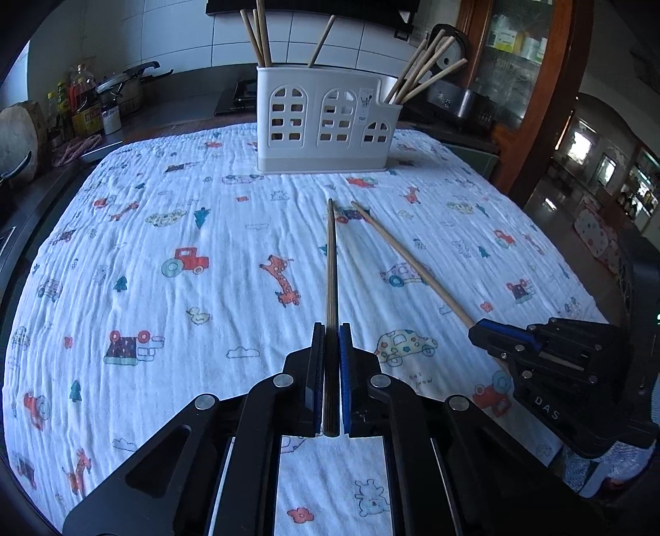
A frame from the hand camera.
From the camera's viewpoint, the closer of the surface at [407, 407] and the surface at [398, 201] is the surface at [407, 407].
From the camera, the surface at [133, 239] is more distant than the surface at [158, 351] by 2.5 inches.
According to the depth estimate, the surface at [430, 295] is 8.2 inches from the camera.
